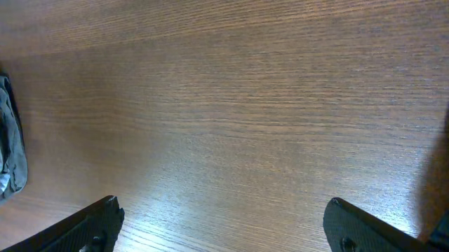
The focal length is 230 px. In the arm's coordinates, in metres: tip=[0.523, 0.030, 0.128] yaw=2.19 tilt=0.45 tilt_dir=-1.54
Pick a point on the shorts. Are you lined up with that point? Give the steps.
Shorts: pixel (10, 141)
Going straight down, the gripper lands at: (275, 137)
Error right in the picture ≈ -0.421 m
Error up in the picture ≈ -0.043 m
Picture right, in the arm's axes = (cos(yaw), sin(yaw)) = (cos(2.19), sin(2.19)) = (-0.580, 0.814)
Picture up, in the arm's axes = (-sin(yaw), cos(yaw)) = (-0.814, -0.580)
Move = error right * picture right + error up * picture up = -0.421 * (-0.580, 0.814) + (-0.043) * (-0.814, -0.580) = (0.279, -0.318) m
Goal = tip + move = (0.523, 0.030) + (0.279, -0.318) = (0.802, -0.288) m
Distance to move = sqrt(0.279^2 + (-0.318)^2) = 0.423 m
Lined up (within 0.02 m)? 0.423 >= 0.02, so no
